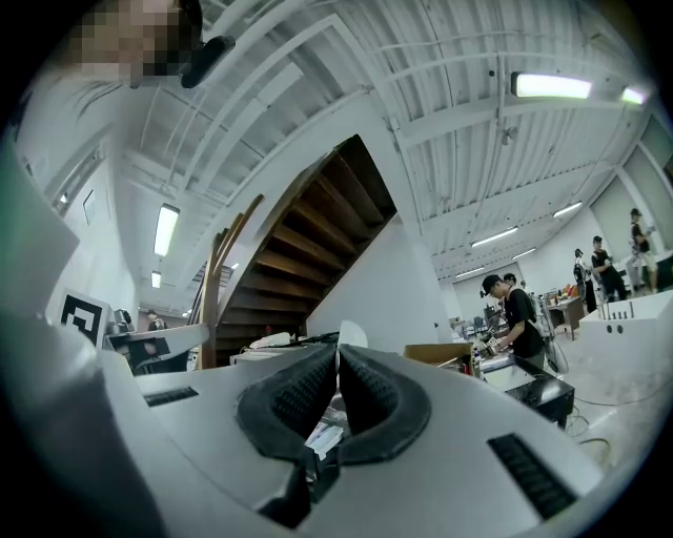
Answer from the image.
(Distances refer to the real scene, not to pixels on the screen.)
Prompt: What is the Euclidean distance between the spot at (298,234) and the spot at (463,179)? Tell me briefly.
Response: I get 2.21 m.

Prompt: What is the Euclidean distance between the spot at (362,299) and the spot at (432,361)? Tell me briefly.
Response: I get 1.12 m.

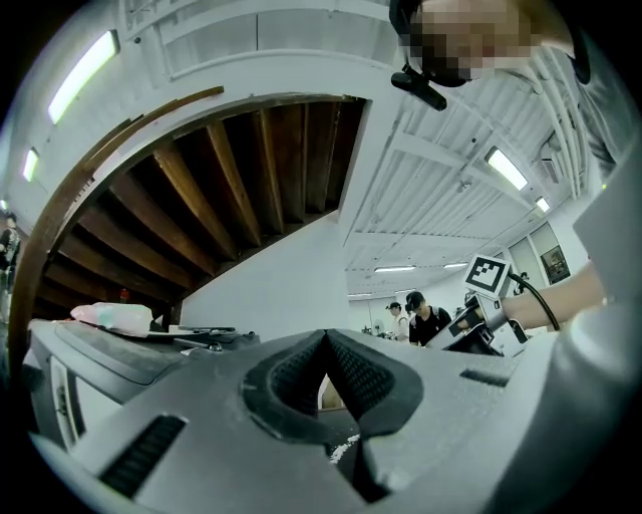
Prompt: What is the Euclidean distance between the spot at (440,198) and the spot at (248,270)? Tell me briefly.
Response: I get 2.78 m.

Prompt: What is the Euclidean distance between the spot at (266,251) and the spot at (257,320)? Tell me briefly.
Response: I get 0.71 m.

